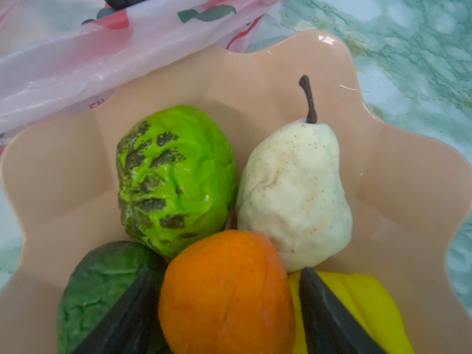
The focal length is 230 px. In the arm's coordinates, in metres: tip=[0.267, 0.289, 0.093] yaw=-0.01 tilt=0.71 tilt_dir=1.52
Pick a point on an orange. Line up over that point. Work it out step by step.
Orange: pixel (226, 305)
Where the gripper would land: (222, 281)
Gap right in the picture ≈ 0.000 m
Gap up in the picture ≈ 0.000 m
Picture right, in the arm's axes = (cos(yaw), sin(yaw)) = (cos(-0.01), sin(-0.01)) = (1.000, -0.010)
Picture up, in the arm's axes = (-sin(yaw), cos(yaw)) = (0.010, 1.000)
Move = gap right * picture right + gap up * picture up = 0.000 * (1.000, -0.010) + 0.000 * (0.010, 1.000) = (0.000, 0.000) m
Goal = tip + move = (0.267, 0.289) + (0.000, 0.000) = (0.267, 0.289) m
Length of the move = sqrt(0.000^2 + 0.000^2) = 0.000 m
Lined up already (within 0.02 m)? 0.000 < 0.02, so yes
